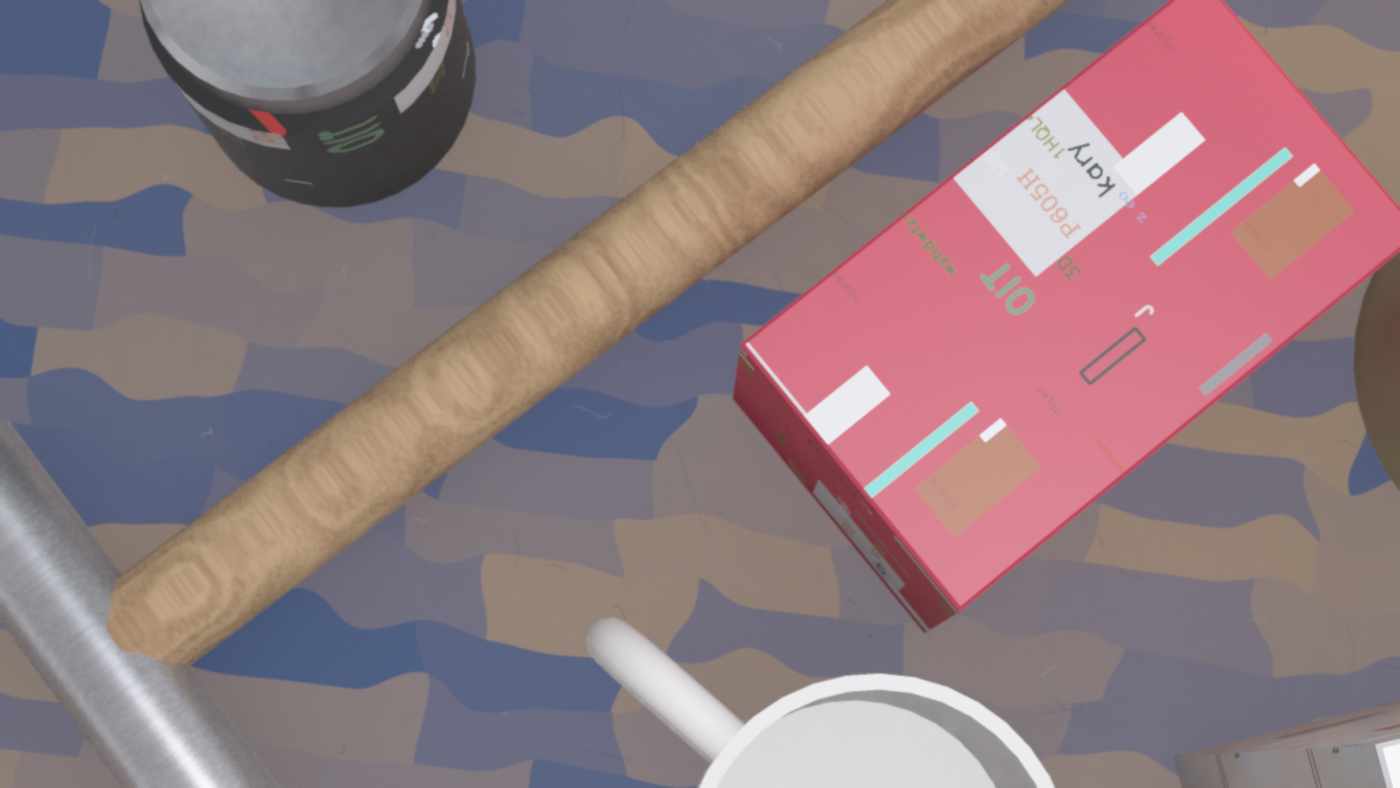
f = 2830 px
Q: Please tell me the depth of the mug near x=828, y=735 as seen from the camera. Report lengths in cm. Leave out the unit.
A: 62.2
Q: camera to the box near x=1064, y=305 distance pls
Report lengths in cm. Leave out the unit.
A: 55.8
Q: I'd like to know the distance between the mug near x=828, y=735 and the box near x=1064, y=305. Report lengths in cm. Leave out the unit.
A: 12.1
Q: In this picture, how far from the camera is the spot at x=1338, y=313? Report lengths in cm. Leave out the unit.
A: 64.0
